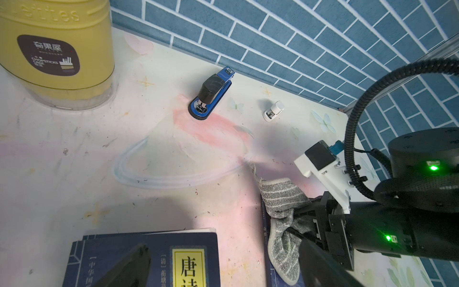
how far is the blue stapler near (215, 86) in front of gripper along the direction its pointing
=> approximately 241mm
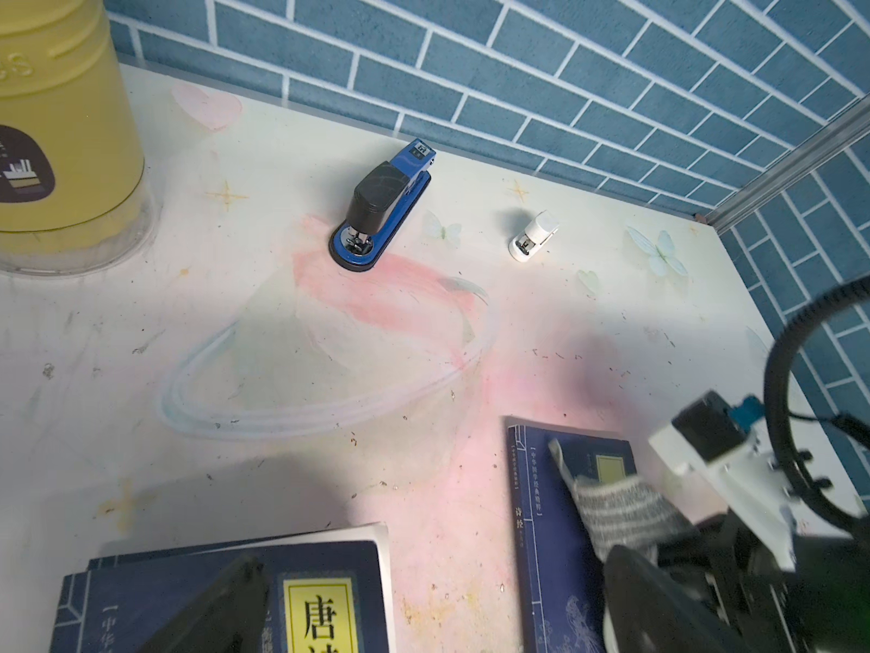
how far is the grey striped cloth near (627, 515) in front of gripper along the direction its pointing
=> approximately 117mm
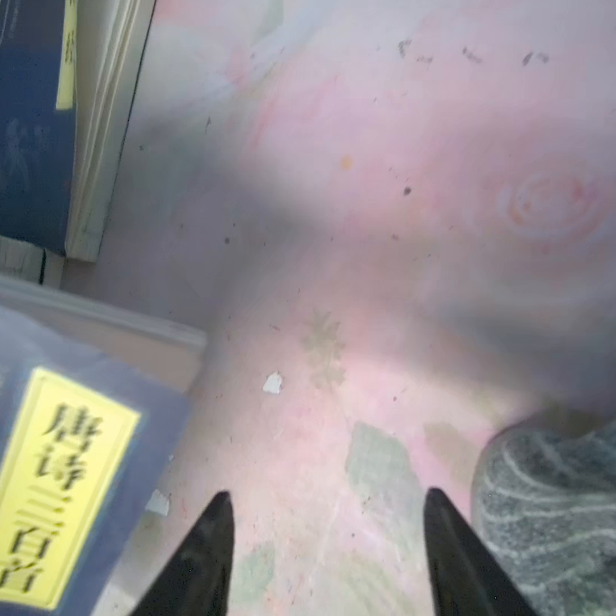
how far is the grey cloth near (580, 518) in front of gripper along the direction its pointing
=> approximately 26mm
